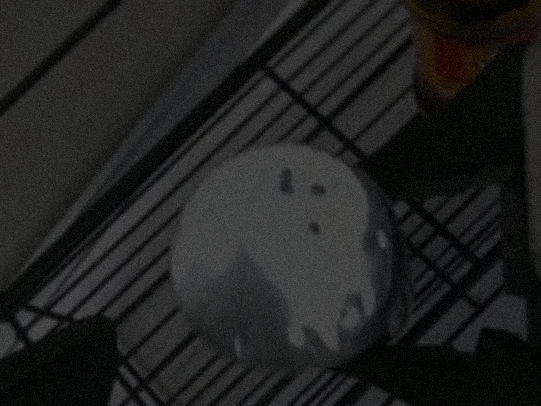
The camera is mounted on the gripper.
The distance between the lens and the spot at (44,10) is forty-six centimetres.
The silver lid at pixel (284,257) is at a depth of sixteen centimetres.
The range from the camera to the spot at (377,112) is fifty-three centimetres.
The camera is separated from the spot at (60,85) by fifty-one centimetres.
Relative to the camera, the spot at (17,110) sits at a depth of forty-nine centimetres.
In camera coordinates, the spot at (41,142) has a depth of fifty-three centimetres.
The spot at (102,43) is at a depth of fifty-two centimetres.
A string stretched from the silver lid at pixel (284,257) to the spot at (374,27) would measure forty-three centimetres.
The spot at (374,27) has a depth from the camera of fifty-six centimetres.
